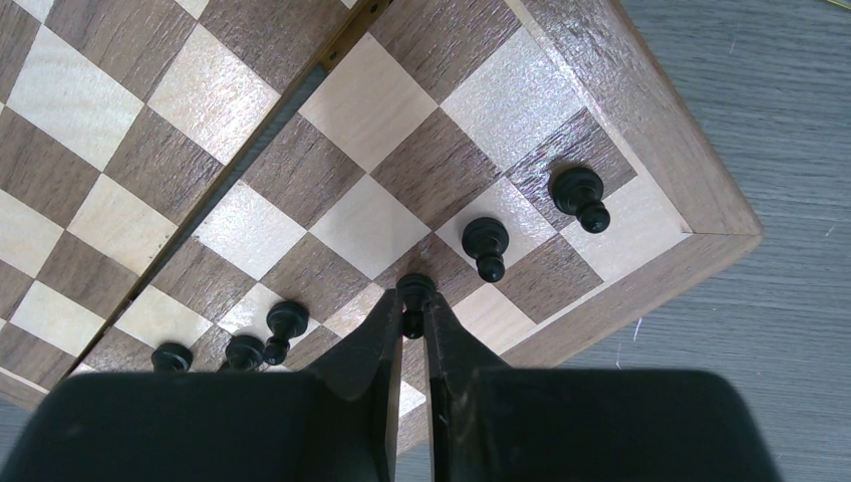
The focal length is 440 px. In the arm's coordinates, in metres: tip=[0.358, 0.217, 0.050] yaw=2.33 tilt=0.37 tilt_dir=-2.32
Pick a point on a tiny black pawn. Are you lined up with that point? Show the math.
Tiny black pawn: at (414, 291)
Going straight down, the gripper lands at: (412, 280)
Gap right in the image ≈ 0.001 m
Gap up in the image ≈ -0.001 m
Image right, in the arm's axes = (cos(yaw), sin(yaw)) = (cos(2.33), sin(2.33)) = (-0.688, 0.725)
Image up, in the arm's axes = (-sin(yaw), cos(yaw)) = (-0.725, -0.688)
Move = gap right * image right + gap up * image up = 0.001 * (-0.688, 0.725) + (-0.001) * (-0.725, -0.688) = (0.000, 0.001) m
New position = tip + move = (0.358, 0.217) + (0.000, 0.001) = (0.358, 0.218) m
Length of the move = sqrt(0.000^2 + 0.001^2) = 0.001 m
Lined up (within 0.02 m)? 0.001 < 0.02, so yes
